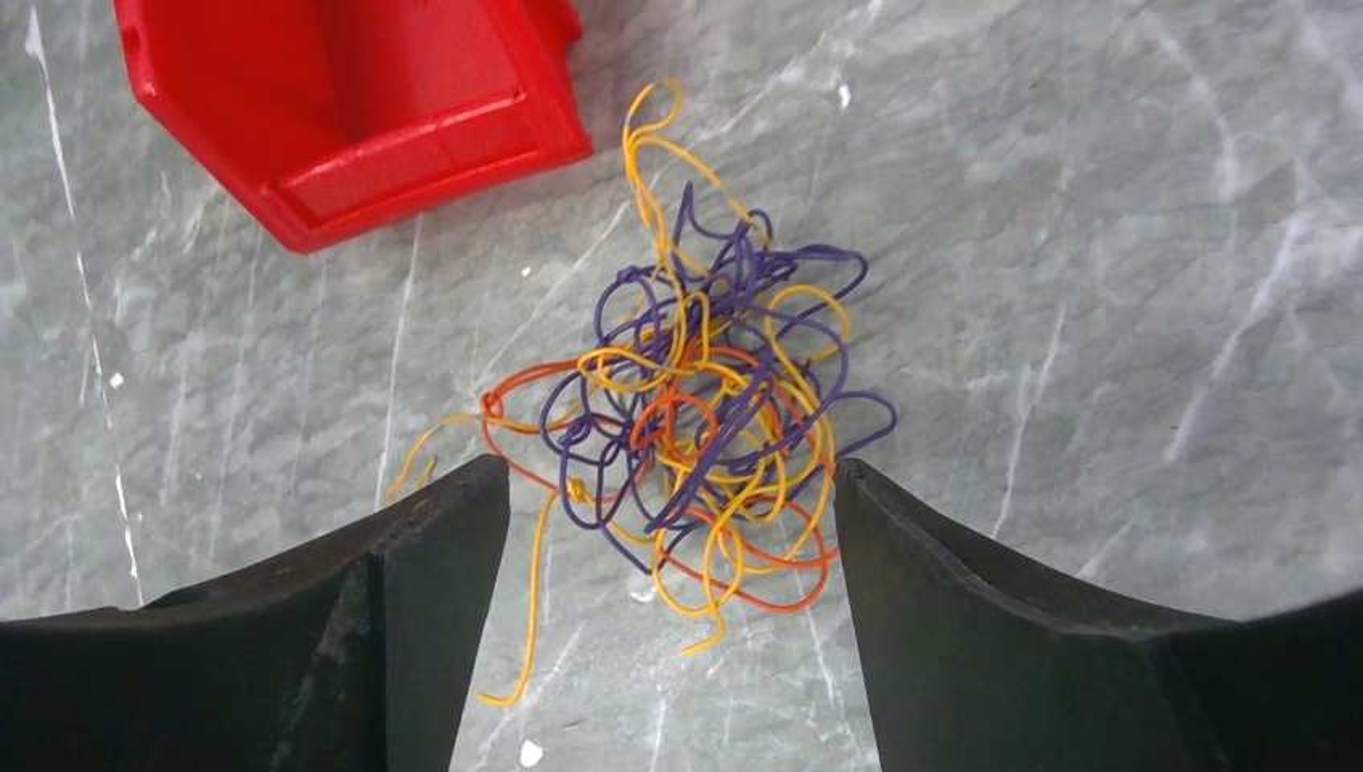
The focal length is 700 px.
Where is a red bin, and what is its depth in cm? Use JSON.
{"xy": [357, 108], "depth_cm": 27.5}
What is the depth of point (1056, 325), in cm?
22.2
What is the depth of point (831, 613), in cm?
23.7
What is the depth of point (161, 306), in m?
0.301
